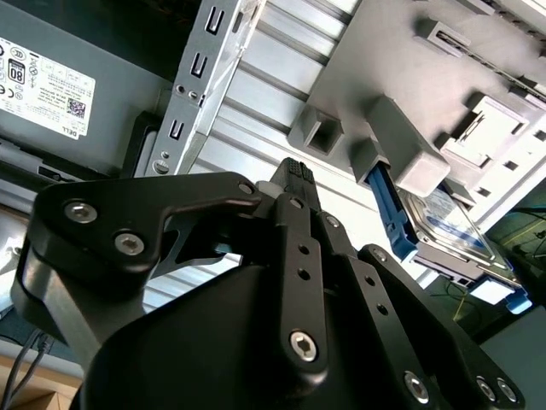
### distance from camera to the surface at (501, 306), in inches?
roughly 64.9 inches

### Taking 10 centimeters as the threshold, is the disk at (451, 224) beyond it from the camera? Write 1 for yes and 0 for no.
1

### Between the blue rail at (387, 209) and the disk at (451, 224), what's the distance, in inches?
roughly 2.3 inches

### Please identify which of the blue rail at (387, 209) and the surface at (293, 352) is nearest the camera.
the surface at (293, 352)

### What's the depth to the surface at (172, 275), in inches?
roughly 19.7 inches

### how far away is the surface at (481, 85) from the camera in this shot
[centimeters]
roughly 32.5 centimeters

